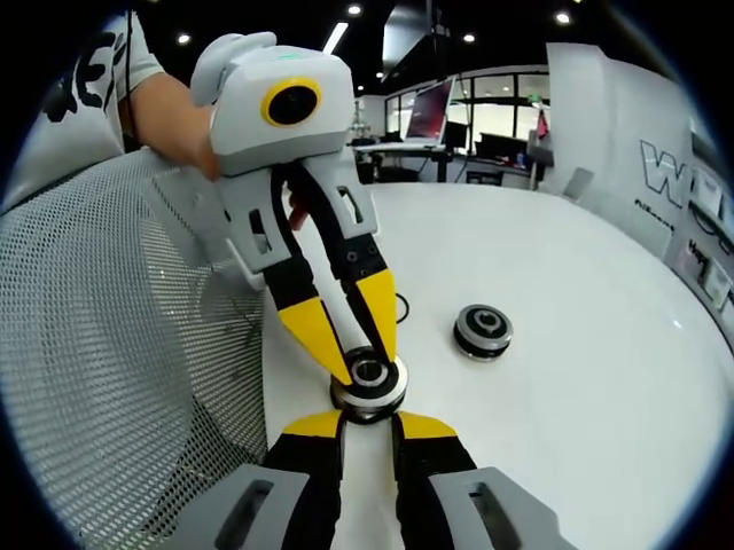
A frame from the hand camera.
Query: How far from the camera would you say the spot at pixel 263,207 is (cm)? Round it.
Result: 11
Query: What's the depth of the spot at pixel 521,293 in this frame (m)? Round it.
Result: 0.21
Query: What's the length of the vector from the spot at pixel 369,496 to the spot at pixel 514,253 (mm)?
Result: 313
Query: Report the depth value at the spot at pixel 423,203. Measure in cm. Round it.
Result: 45
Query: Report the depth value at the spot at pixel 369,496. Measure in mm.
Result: 83
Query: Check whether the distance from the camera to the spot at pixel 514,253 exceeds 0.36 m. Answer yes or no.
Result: No
